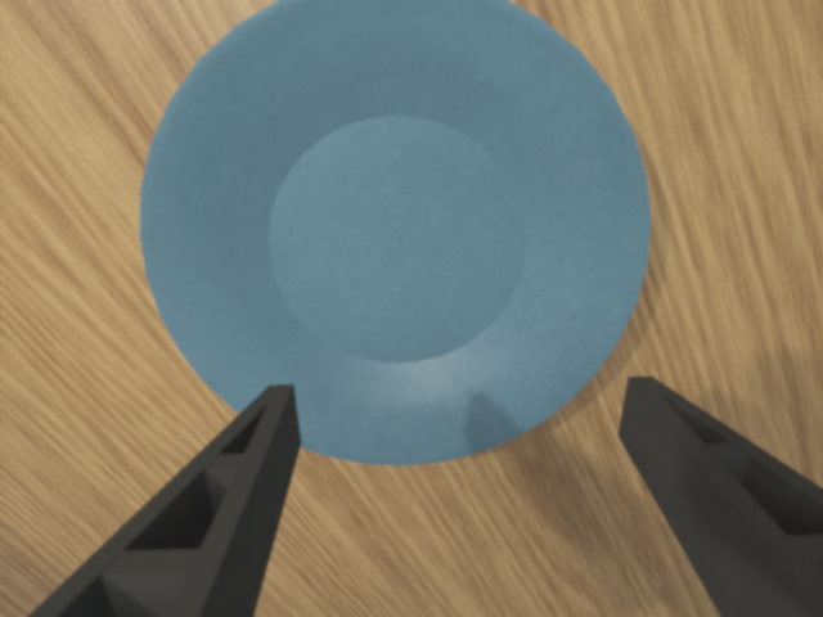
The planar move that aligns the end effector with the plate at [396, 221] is 0.014 m left and 0.021 m up.
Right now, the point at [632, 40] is 0.124 m from the gripper tips.
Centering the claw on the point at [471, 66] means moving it 0.007 m right and 0.068 m up.
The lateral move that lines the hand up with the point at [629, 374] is 0.076 m right.
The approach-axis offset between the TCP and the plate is 0.078 m.
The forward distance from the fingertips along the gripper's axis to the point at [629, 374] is 0.083 m.
